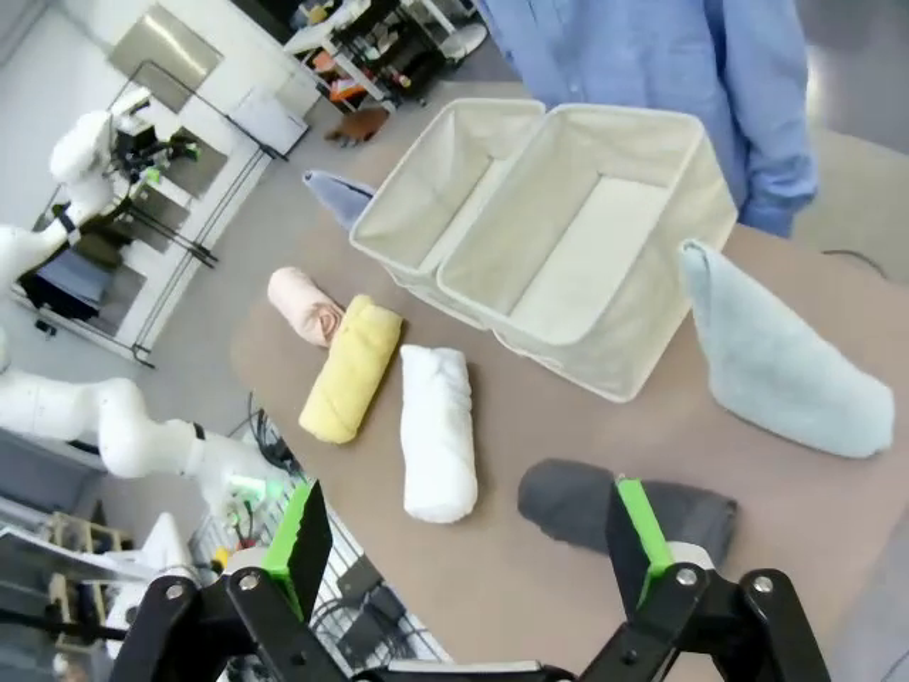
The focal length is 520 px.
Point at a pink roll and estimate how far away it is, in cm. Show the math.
Location: (314, 316)
Edge pixels: (289, 321), (318, 290)
Size in the image = sqrt((318 - 289)**2 + (321 - 290)**2) = 42 px
True size ~ 7.6 cm
Depth = focal length * true size / size in the image = 520 * 7.6 / 42 = 94.1 cm
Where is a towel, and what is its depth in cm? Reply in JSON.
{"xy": [777, 375], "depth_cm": 35.1}
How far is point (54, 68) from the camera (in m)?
2.704
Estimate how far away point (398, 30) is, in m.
2.813
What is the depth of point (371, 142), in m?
3.102
